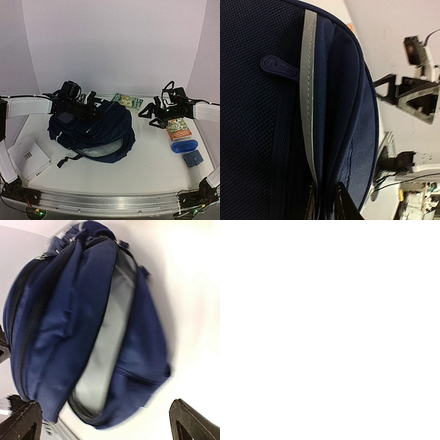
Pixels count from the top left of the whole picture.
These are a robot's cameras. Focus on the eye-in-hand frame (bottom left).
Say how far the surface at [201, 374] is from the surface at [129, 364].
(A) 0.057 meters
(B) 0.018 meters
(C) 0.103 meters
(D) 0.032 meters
C
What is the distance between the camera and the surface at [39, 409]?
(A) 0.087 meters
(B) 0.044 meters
A
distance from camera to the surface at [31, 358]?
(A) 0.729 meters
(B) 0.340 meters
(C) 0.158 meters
C
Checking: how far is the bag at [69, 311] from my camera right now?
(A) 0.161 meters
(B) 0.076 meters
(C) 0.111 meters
A
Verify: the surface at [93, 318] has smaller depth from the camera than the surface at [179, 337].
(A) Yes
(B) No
A
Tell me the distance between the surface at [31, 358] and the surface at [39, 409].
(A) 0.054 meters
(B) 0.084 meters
B
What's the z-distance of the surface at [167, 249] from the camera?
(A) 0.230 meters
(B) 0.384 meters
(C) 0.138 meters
A
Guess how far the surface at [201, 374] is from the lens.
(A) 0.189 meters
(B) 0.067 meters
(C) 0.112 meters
A
